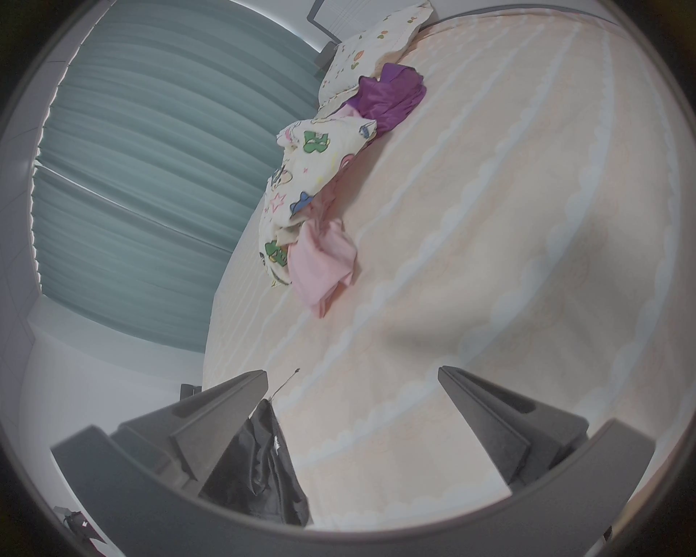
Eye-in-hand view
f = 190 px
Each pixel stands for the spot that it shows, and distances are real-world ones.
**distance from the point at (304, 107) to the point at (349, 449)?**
173.5 centimetres.

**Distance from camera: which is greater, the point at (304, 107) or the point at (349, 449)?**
The point at (304, 107).

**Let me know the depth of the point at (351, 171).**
29.0 centimetres.

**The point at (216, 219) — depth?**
129.5 centimetres.

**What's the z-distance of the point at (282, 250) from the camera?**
25.5 centimetres.

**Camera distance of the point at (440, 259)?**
13.5 centimetres.

